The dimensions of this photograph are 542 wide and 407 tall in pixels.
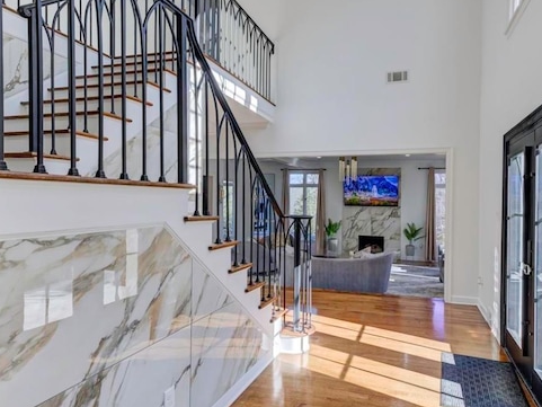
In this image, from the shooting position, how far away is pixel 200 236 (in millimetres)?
2281

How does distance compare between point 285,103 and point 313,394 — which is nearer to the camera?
point 313,394

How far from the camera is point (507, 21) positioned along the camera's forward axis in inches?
142

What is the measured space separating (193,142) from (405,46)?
3953mm

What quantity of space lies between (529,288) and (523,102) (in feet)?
4.93

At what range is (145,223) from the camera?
73.4 inches

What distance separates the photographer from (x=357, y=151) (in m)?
5.69

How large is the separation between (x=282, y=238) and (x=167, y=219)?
6.08ft

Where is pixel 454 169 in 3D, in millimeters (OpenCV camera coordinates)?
(2574, -473, 5162)

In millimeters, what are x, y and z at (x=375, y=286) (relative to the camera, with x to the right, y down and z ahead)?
(1603, 1270, 5680)

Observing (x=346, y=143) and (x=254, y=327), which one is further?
(x=346, y=143)

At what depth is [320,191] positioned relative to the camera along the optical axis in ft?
33.8

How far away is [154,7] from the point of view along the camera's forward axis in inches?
88.4

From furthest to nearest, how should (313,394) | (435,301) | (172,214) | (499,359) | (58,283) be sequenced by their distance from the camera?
(435,301) > (499,359) > (313,394) > (172,214) > (58,283)

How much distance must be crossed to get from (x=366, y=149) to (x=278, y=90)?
1719mm

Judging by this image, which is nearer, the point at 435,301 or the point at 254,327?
the point at 254,327

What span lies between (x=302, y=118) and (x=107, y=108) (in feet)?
12.1

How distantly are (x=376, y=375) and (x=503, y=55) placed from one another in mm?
3352

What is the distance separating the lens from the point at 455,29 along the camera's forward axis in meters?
5.18

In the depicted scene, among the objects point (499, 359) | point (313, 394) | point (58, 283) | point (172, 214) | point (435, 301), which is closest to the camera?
point (58, 283)

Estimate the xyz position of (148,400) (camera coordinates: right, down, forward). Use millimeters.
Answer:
(-588, 955, 1893)

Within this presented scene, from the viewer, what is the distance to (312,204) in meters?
10.5

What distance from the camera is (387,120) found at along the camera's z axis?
18.1 feet
